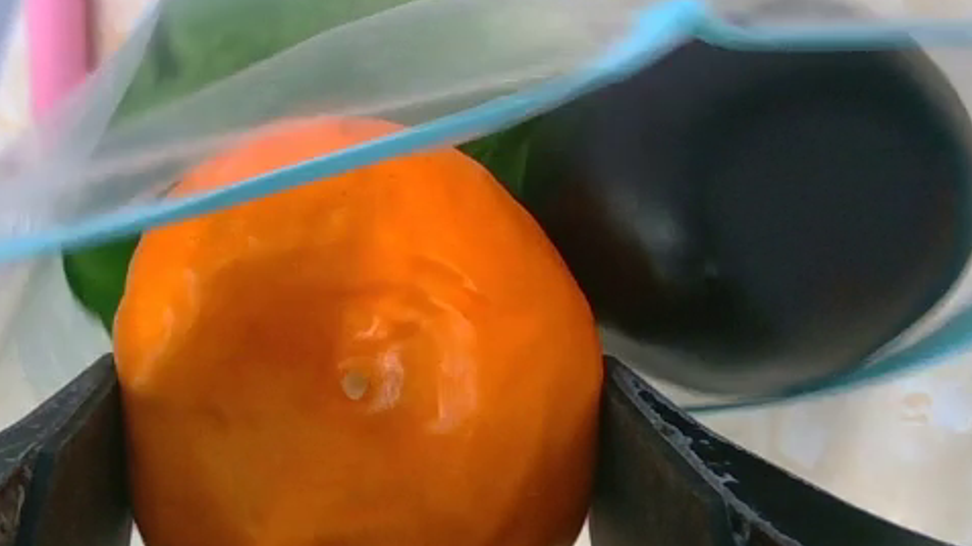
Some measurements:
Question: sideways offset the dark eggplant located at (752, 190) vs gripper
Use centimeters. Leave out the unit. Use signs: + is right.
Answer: +6.7

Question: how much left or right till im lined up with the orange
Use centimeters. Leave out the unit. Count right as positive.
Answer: -0.1

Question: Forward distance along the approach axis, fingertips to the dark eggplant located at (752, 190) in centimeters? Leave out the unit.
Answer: 2.8

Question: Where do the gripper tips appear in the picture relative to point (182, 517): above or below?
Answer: above

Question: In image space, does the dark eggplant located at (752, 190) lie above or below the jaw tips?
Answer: above

